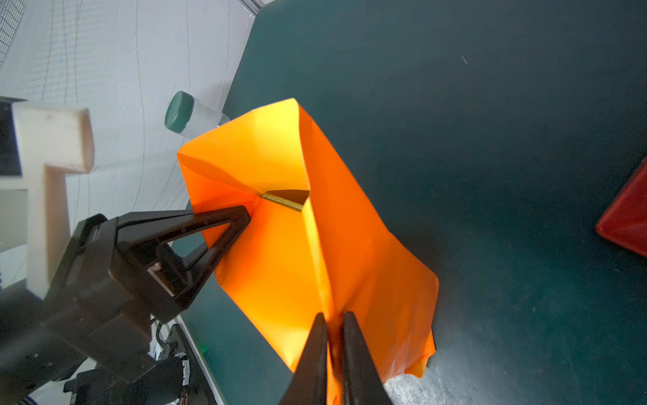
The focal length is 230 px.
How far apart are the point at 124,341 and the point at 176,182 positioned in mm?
580

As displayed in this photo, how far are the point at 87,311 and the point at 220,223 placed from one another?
79 millimetres

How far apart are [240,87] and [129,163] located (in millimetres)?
311

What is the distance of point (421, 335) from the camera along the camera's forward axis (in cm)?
17.6

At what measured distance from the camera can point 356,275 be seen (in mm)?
96

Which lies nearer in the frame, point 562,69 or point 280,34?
point 562,69

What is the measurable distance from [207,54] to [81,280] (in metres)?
0.641

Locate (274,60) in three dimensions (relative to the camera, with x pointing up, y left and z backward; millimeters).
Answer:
(285, 131, -510)

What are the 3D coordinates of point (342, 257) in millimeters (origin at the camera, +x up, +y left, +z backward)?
(-23, -4, -91)

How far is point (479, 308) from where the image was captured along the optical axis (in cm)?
19.2

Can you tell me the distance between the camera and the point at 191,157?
0.148m

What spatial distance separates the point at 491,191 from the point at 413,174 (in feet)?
0.243

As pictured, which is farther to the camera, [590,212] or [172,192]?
[172,192]

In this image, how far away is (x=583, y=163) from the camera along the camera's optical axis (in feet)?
0.576

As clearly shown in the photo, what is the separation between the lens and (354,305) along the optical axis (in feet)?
0.309

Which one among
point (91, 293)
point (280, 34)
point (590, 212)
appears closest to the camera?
point (91, 293)

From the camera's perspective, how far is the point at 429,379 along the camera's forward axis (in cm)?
20.0

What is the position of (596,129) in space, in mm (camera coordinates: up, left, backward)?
(48, -206, -176)

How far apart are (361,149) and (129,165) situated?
0.562 m

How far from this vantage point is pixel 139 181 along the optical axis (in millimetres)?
548

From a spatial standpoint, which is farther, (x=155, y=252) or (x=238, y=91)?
(x=238, y=91)

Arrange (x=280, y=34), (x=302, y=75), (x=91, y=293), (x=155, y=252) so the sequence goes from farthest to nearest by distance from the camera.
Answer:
(x=280, y=34), (x=302, y=75), (x=155, y=252), (x=91, y=293)

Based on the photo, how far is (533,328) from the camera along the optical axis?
170 millimetres
